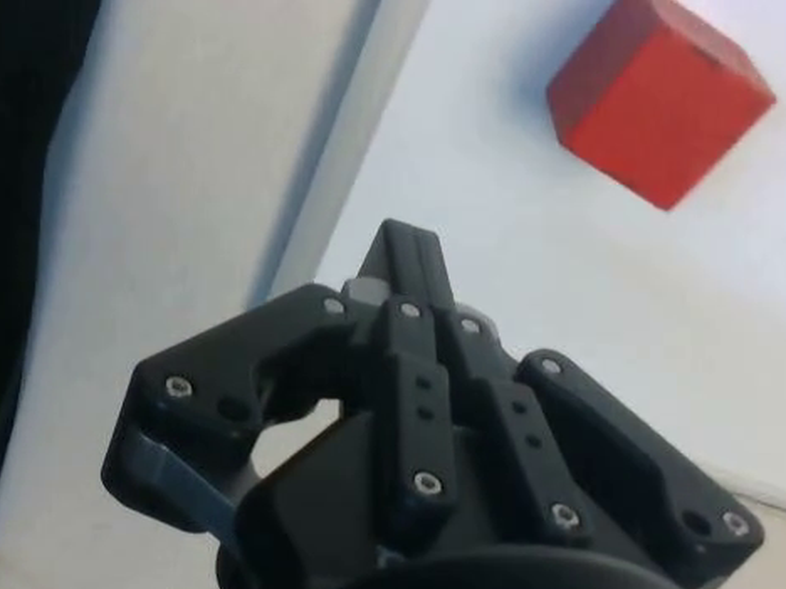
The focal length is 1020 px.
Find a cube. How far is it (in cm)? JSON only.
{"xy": [659, 96], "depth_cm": 33.4}
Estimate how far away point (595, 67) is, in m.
0.353
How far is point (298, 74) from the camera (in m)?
0.401
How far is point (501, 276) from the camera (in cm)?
44.3
